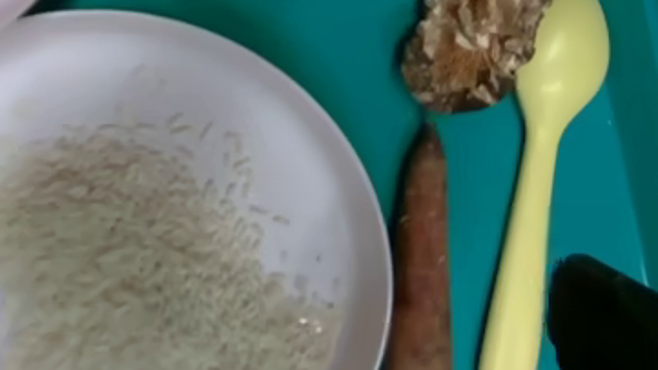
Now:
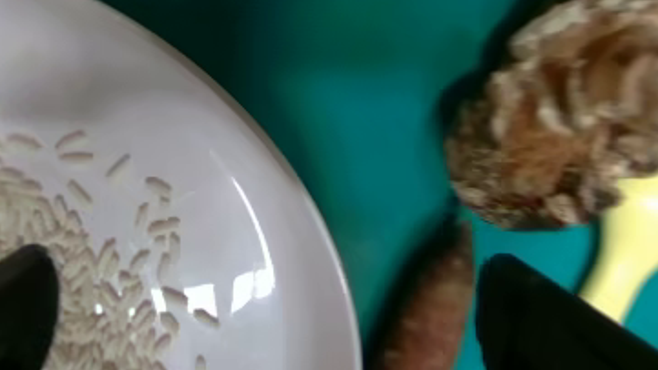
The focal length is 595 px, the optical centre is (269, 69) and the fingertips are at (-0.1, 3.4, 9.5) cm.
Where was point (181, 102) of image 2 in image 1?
[240, 78]
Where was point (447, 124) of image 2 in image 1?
[399, 57]
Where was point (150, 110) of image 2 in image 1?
[221, 88]
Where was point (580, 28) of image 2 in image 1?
out of view
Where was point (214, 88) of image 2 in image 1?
[263, 64]
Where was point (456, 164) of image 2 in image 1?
[410, 79]
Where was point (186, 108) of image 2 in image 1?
[244, 81]
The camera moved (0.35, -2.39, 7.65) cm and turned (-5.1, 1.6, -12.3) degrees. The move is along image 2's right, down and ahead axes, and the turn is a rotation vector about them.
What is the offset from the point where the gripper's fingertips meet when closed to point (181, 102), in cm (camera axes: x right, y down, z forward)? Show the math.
Same point in image 1: (240, 78)
Lens distortion: small
Corrected for the turn = (240, 78) rotated by (5.1, -1.6, 12.3) degrees = (228, 17)
Shift in y = 17 − 102 = -85 px
Pixels from centre = 17 − 69 = -52 px
Depth = (focal length × move down − pixels from centre × move ahead) / shift = (595 × (-2.39) − (-52) × 7.65) / (-85) = (-1422.05 − (-397.8)) / (-85) = -1024.25 / (-85) = 12.1 cm
Right of the camera = (x − centre x) × depth / focal length = (181 − 269) × 12.1 / 595 = -1.8 cm
Down from the camera = (y − centre y) × depth / focal length = (102 − 69) × 12.1 / 595 = 0.7 cm
From the fingertips = (right, down, depth) − fingertips = (-1.8, 0.7, 12.1) − (-0.1, 3.4, 9.5) = (-1.7, -2.7, 2.6) cm
Between the fingers? no
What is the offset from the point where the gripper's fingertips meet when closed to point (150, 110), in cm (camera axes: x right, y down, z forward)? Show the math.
Same point in image 1: (221, 88)
Lens distortion: small
Corrected for the turn = (221, 88) rotated by (5.1, -1.6, 12.3) degrees = (207, 23)
Shift in y = 23 − 110 = -87 px
Pixels from centre = 23 − 69 = -46 px
Depth = (focal length × move down − pixels from centre × move ahead) / shift = (595 × (-2.39) − (-46) × 7.65) / (-87) = (-1422.05 − (-351.9)) / (-87) = -1070.15 / (-87) = 12.3 cm
Right of the camera = (x − centre x) × depth / focal length = (150 − 269) × 12.3 / 595 = -2.5 cm
Down from the camera = (y − centre y) × depth / focal length = (110 − 69) × 12.3 / 595 = 0.8 cm
From the fingertips = (right, down, depth) − fingertips = (-2.5, 0.8, 12.3) − (-0.1, 3.4, 9.5) = (-2.4, -2.6, 2.8) cm
Between the fingers? no
